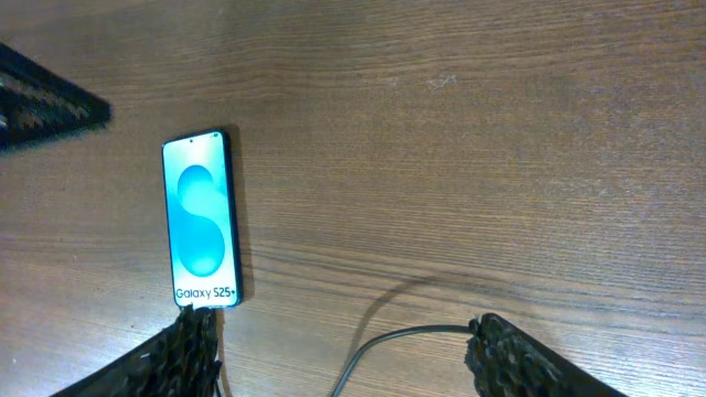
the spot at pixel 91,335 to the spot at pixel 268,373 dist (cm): 22.0
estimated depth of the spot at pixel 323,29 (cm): 30.3
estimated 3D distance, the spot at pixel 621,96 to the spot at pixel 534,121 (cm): 5.4
